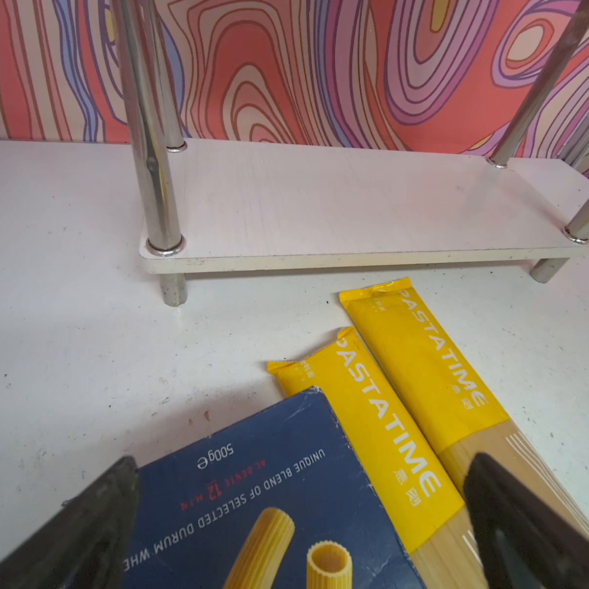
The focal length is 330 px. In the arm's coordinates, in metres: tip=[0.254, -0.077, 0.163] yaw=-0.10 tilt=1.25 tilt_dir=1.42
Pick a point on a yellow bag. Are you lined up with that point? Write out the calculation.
Yellow bag: at (459, 414)
Spot straight below the gripper: (266, 542)
Offset right in the picture ≈ 0.150 m
Offset up in the picture ≈ 0.086 m
Picture right, in the arm's axes = (cos(yaw), sin(yaw)) = (cos(-0.10), sin(-0.10)) = (0.995, -0.100)
Picture up, in the arm's axes = (-sin(yaw), cos(yaw)) = (0.100, 0.995)
Move = offset right × picture right + offset up × picture up = 0.150 × (0.995, -0.100) + 0.086 × (0.100, 0.995) = (0.158, 0.071) m
Target = tip + move = (0.254, -0.077) + (0.158, 0.071) = (0.412, -0.006) m
Length of the move = √(0.158² + 0.071²) = 0.173 m
Lined up (within 0.02 m)? 0.173 ≥ 0.02, so no
